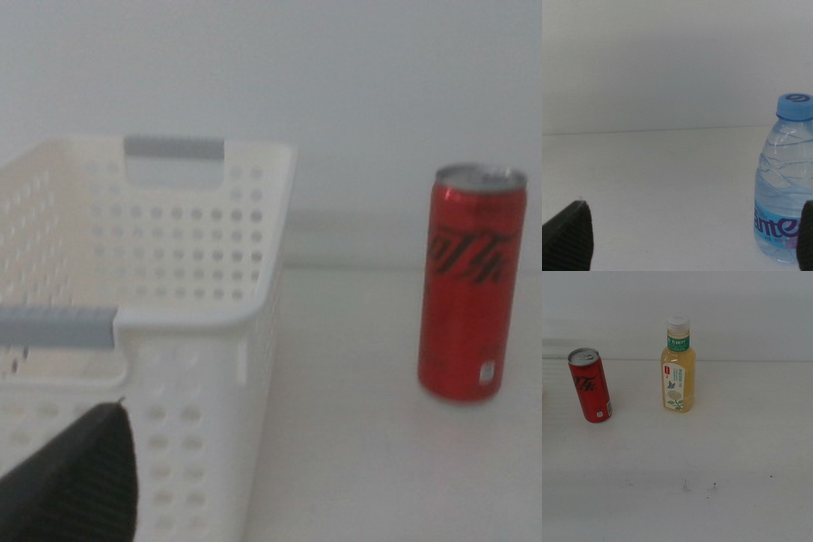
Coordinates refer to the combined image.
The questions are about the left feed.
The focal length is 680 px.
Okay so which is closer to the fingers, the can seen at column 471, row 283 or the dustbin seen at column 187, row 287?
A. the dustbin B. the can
B
